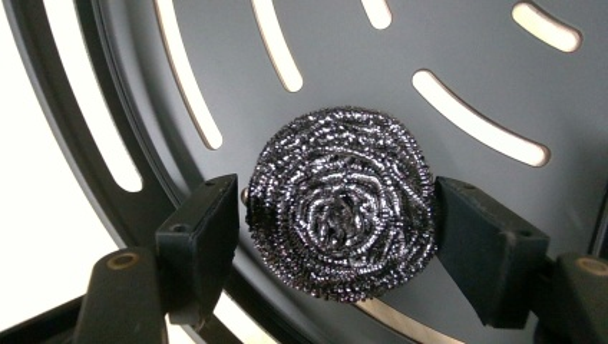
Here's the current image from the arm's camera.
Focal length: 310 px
- Looking at this photo, what's the depth of the point at (15, 263)?
1: 0.150 m
2: 0.021 m
3: 0.078 m
4: 0.041 m
- 1
- Compute the depth difference, the point at (50, 202) minus the point at (310, 88).
1: 0.023 m
2: 0.050 m
- 1
- How far away from the viewer does the point at (385, 205) sit?
1: 0.103 m
2: 0.072 m
3: 0.216 m
4: 0.149 m
- 2
- Depth to the point at (558, 103), please.
1: 0.070 m
2: 0.045 m
3: 0.109 m
- 3
- I'd like the distance from the camera to the point at (294, 49).
1: 0.217 m
2: 0.121 m
- 2
- Find out if the point at (584, 98) is farther than 0.068 m from the camera
1: Yes
2: No
- 1
- Distance between the point at (15, 263) and the point at (558, 103) please
1: 0.243 m
2: 0.145 m
- 1
